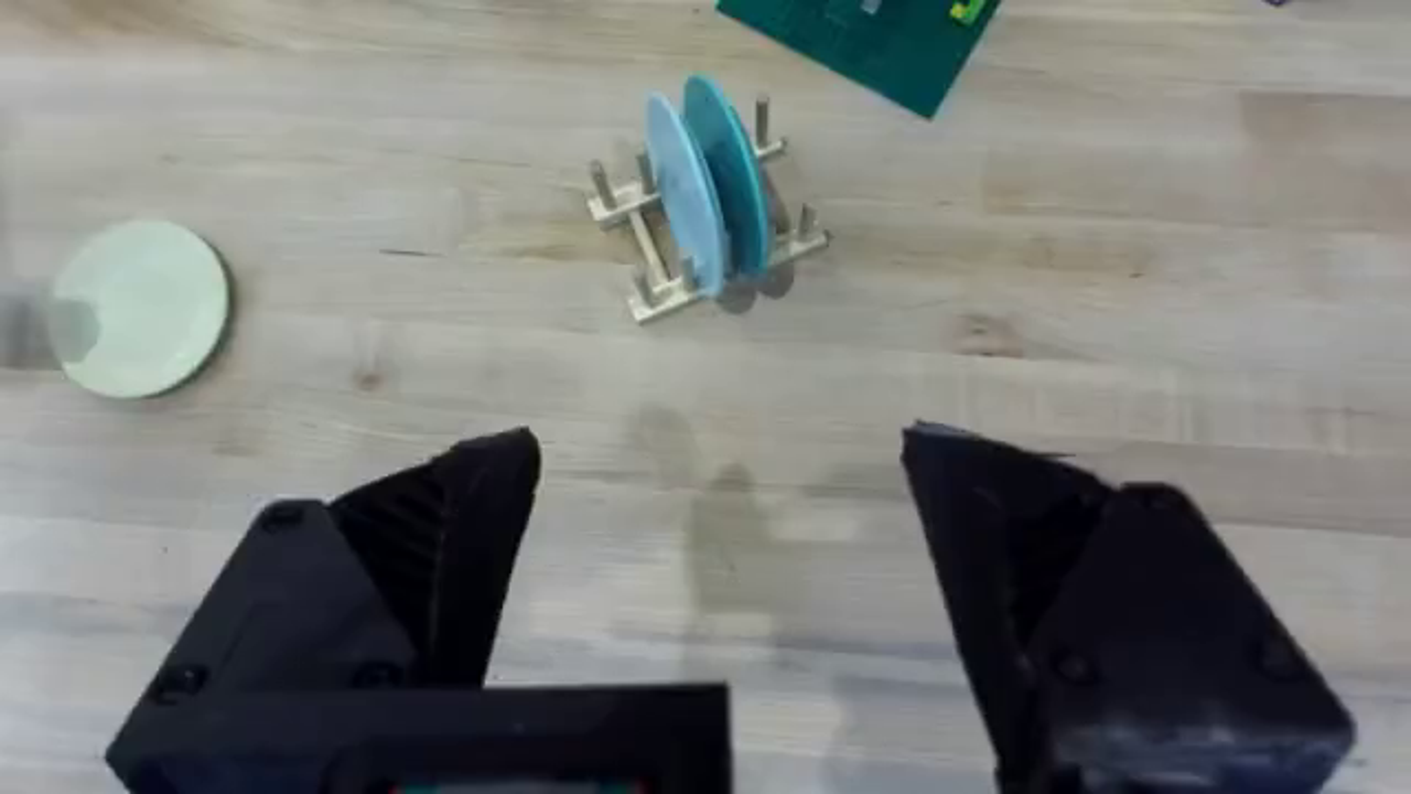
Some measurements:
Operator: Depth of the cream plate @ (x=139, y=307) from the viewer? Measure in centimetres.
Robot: 51.1
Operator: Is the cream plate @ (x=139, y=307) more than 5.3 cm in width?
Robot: Yes.
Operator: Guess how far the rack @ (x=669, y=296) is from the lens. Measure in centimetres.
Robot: 48.7
